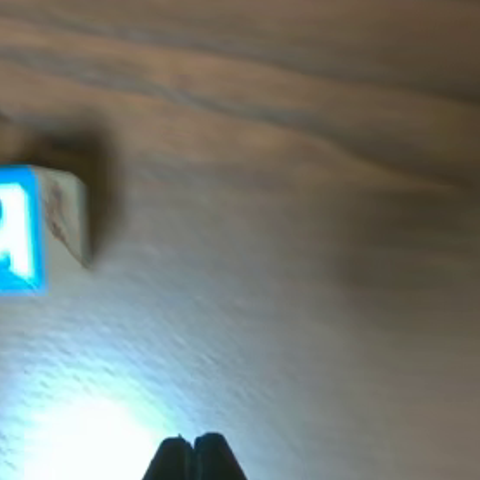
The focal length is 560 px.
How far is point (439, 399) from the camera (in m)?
0.15
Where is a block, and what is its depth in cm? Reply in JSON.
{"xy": [7, 222], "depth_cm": 13.9}
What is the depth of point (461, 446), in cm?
15.4
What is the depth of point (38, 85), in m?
0.17
